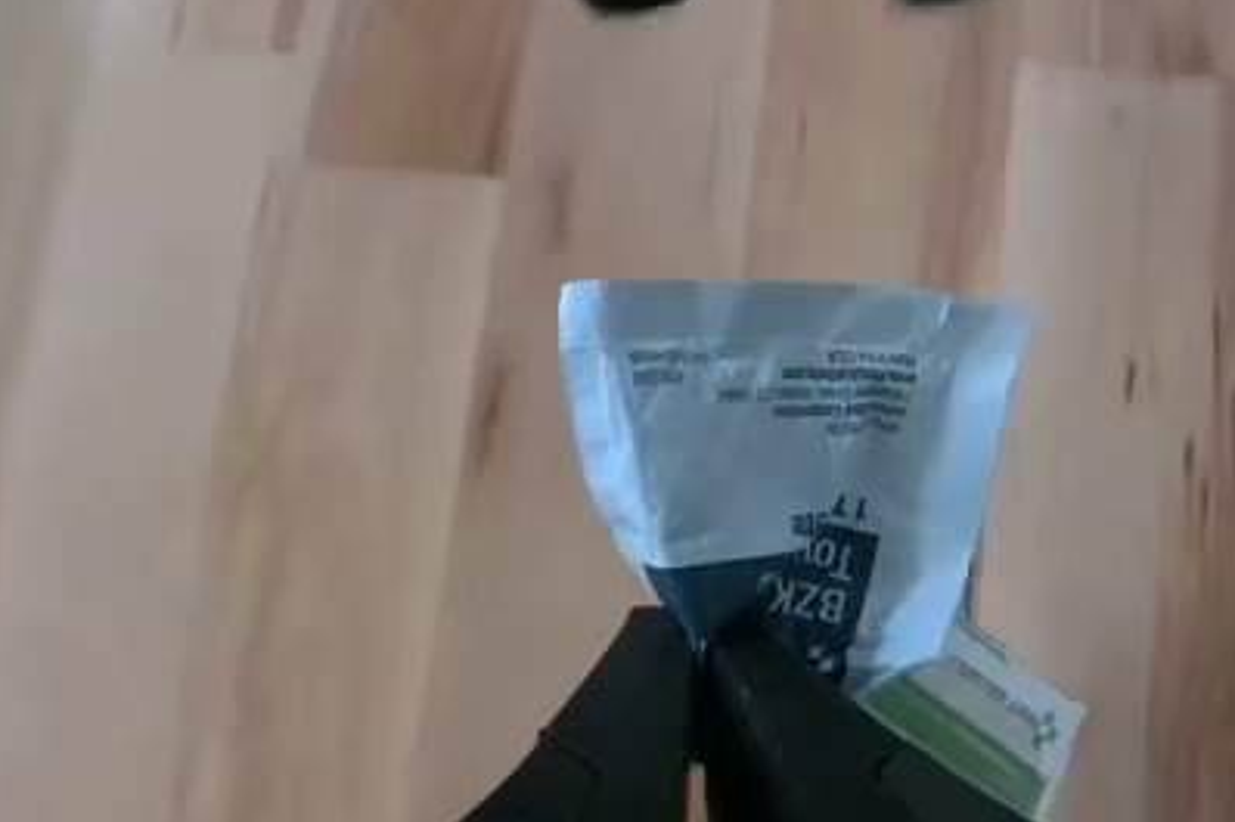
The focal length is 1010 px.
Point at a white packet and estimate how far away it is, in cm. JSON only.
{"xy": [789, 407], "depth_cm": 9.9}
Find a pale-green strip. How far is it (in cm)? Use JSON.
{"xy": [985, 755], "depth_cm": 15.6}
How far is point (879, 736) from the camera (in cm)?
7.6
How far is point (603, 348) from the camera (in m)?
0.093
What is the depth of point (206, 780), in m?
0.165
